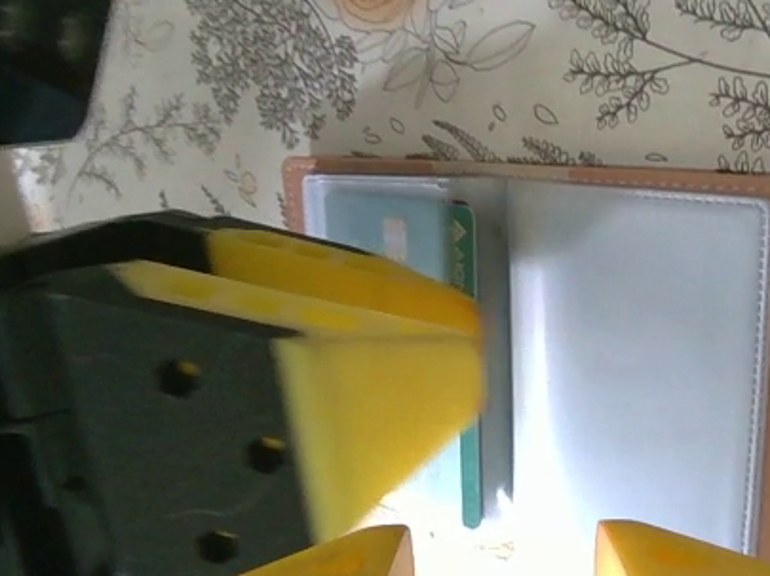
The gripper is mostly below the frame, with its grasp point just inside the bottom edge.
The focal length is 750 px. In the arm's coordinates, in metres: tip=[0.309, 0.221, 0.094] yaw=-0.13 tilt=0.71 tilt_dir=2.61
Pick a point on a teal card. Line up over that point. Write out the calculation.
Teal card: pixel (386, 223)
Spot straight below the gripper: (723, 397)
Gap right in the picture ≈ -0.090 m
Gap up in the picture ≈ 0.031 m
Picture right, in the arm's axes = (cos(yaw), sin(yaw)) = (cos(-0.13), sin(-0.13)) = (0.992, -0.130)
Picture up, in the arm's axes = (-sin(yaw), cos(yaw)) = (0.130, 0.992)
Move = gap right * picture right + gap up * picture up = -0.090 * (0.992, -0.130) + 0.031 * (0.130, 0.992) = (-0.085, 0.042) m
Goal = tip + move = (0.309, 0.221) + (-0.085, 0.042) = (0.224, 0.263) m
Length of the move = sqrt((-0.085)^2 + 0.042^2) = 0.095 m
Lined up before moving (within 0.02 m)? 0.095 >= 0.02, so no
